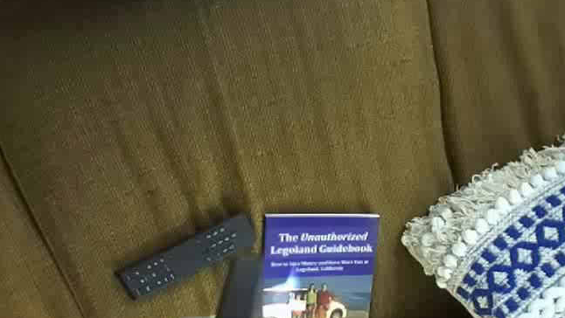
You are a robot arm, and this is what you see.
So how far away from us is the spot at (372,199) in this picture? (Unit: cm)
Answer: About 85.7 cm.
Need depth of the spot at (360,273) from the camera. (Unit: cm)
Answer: About 86.6 cm from the camera.
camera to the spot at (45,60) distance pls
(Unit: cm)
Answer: Looks like 74.3 cm.
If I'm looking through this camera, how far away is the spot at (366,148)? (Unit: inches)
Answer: That's 33.1 in.
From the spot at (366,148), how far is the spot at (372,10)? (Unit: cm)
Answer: The distance is about 17.1 cm.
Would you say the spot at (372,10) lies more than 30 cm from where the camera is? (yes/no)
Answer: yes
